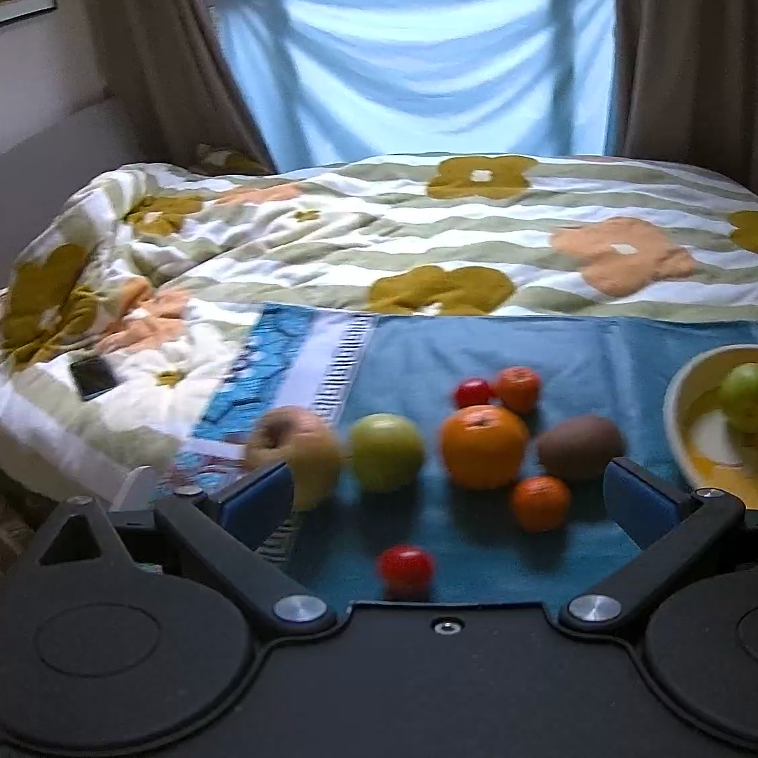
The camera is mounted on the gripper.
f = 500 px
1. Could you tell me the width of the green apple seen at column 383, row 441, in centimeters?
About 5.0 cm across.
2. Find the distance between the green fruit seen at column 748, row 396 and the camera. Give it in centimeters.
Depth: 32.7 cm.
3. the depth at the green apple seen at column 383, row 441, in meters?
The depth is 0.327 m.
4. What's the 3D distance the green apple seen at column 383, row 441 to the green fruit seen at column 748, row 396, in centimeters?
approx 27.0 cm
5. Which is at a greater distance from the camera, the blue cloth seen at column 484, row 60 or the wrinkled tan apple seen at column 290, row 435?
Farther: the blue cloth
